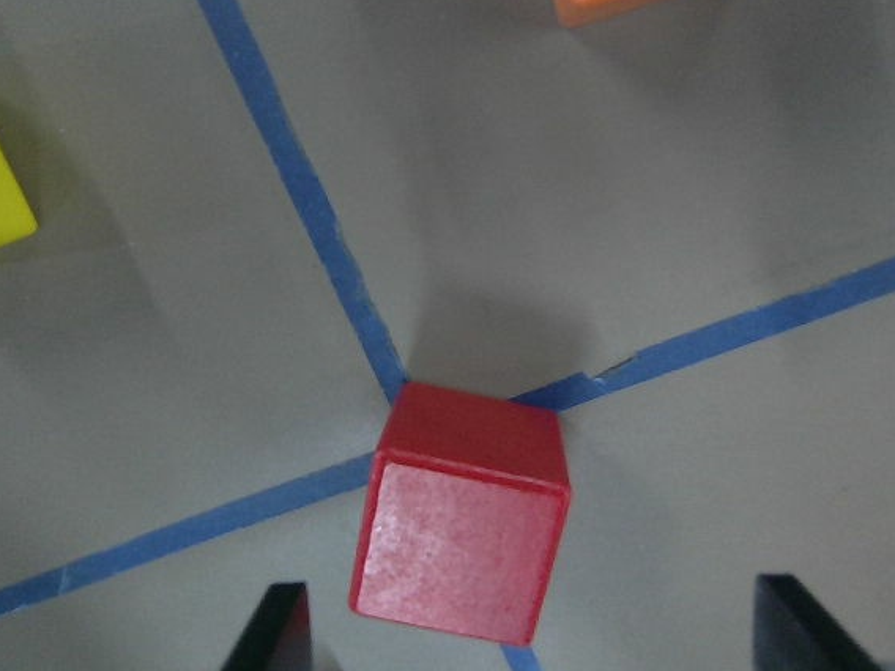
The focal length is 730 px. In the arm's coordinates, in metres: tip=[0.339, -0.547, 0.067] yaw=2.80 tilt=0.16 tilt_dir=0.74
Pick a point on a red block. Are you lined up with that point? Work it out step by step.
Red block: pixel (467, 503)
Going straight down, the gripper lands at: (528, 547)
Error right in the picture ≈ -0.016 m
Error up in the picture ≈ 0.011 m
Picture right, in the arm's axes = (cos(yaw), sin(yaw)) = (cos(2.80), sin(2.80)) = (-0.942, 0.335)
Picture up, in the arm's axes = (-sin(yaw), cos(yaw)) = (-0.335, -0.942)
Move = error right · picture right + error up · picture up = -0.016 · (-0.942, 0.335) + 0.011 · (-0.335, -0.942) = (0.011, -0.016) m
Goal = tip + move = (0.339, -0.547) + (0.011, -0.016) = (0.350, -0.563) m
Length of the move = √(0.011² + (-0.016)²) = 0.019 m
Lined up (within 0.02 m)? 0.019 < 0.02, so yes
